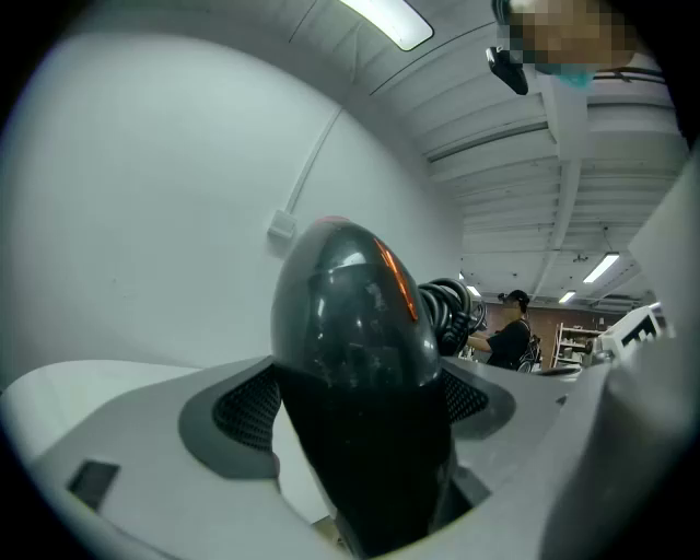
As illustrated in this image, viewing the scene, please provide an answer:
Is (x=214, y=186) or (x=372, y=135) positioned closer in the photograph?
(x=214, y=186)

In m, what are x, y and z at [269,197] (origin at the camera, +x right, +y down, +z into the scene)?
(-0.317, -0.314, 0.558)

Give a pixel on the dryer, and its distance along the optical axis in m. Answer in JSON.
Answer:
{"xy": [356, 360], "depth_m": 0.084}

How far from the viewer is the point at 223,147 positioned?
0.42 metres

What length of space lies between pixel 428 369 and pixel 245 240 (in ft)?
2.08

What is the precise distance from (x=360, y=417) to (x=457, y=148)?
1943 millimetres

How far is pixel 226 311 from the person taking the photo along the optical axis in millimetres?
484

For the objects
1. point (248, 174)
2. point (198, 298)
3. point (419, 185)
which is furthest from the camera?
point (419, 185)

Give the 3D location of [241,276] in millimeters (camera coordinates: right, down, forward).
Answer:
(-388, -10, 514)

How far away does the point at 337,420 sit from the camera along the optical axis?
0.260 ft

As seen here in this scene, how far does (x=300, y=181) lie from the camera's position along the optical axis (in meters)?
0.62

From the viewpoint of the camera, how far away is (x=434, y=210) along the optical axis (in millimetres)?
1434

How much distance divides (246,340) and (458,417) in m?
0.65

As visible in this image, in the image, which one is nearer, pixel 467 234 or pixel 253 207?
pixel 253 207

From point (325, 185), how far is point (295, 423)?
82.3 cm

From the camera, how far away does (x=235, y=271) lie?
1.648 feet

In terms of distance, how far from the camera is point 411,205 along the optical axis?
3.819 feet

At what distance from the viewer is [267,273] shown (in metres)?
0.57
